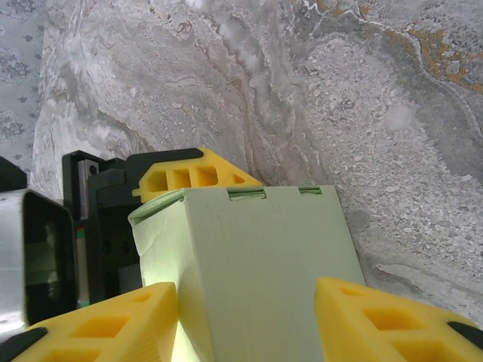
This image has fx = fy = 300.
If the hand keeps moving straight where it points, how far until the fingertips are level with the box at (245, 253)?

0.5 in

